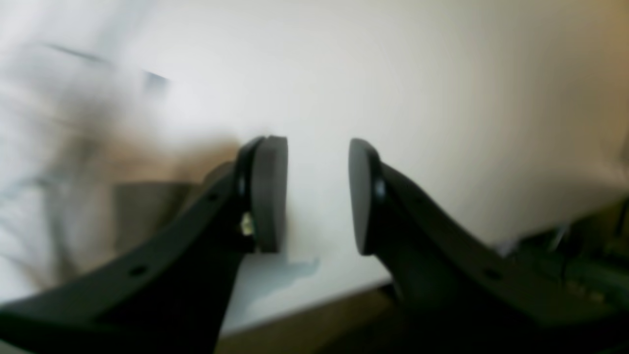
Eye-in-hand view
Can you tell how far the spot at pixel (329, 216) is from the camera? Use a full sentence. -> The spot at pixel (329, 216) lies at roughly 9.5 in from the camera.
The spot at pixel (357, 75) is how far from the camera? Use a full sentence. -> The range from the camera to the spot at pixel (357, 75) is 8.9 in.
In this photo, does the spot at pixel (155, 19) lie less than 3 in from the point the shot was taken from? Answer yes or no. -> no
What distance separates the spot at pixel (495, 112) from the camera? Use a full sentence. -> The spot at pixel (495, 112) has a depth from the camera of 13.9 in.
From where this photo was taken, how far away is the spot at pixel (73, 137)? Use a full sentence. -> The camera sees the spot at pixel (73, 137) at a depth of 5.4 in.
Can you measure the spot at pixel (155, 19) to the spot at pixel (495, 112)? Use a full sentence. -> From the spot at pixel (155, 19) to the spot at pixel (495, 112) it is 15.2 in.
As seen in the photo, which lies farther from the camera: the spot at pixel (361, 304) or the spot at pixel (94, 254)? Use a full sentence. -> Between the spot at pixel (361, 304) and the spot at pixel (94, 254), the one lying at greater depth is the spot at pixel (361, 304).
